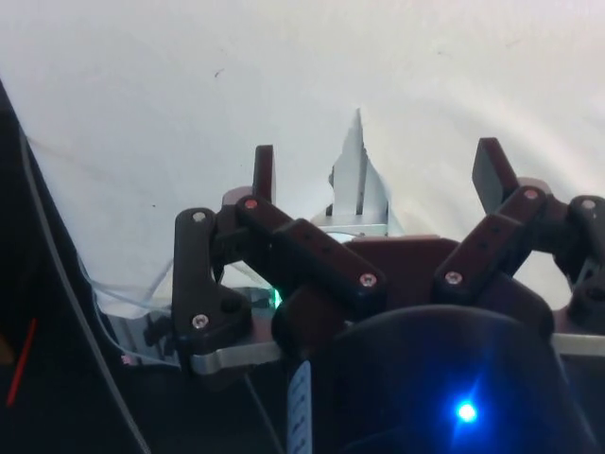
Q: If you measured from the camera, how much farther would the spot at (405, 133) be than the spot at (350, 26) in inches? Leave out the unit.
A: 3.8
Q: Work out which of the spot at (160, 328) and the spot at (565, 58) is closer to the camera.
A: spot at (565, 58)
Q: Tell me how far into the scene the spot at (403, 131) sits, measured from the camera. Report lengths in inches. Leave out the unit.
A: 25.9
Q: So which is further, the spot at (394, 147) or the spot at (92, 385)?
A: spot at (92, 385)
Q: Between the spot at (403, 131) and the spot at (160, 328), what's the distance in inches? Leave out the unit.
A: 20.0
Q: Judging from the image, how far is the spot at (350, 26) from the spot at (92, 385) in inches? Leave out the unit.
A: 30.7
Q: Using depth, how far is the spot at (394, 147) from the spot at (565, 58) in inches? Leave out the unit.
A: 7.7
